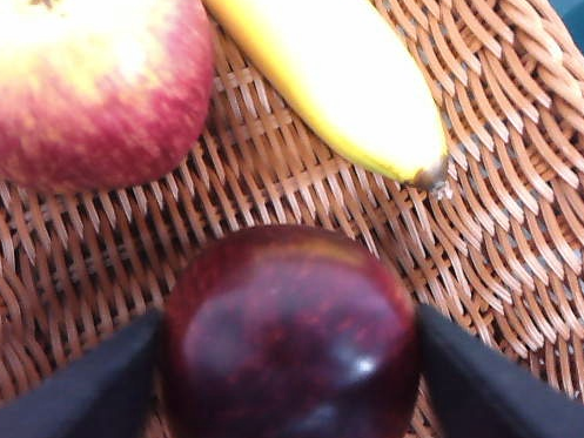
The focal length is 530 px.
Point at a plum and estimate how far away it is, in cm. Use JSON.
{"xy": [288, 351], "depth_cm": 9.7}
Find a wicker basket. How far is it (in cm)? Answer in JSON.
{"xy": [564, 206], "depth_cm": 14.2}
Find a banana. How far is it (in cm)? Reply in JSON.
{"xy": [306, 41], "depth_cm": 14.8}
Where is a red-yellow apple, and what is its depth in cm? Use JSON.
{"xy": [60, 45], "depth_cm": 11.3}
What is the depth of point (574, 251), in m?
0.143
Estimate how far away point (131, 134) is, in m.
0.125
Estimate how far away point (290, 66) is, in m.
0.151
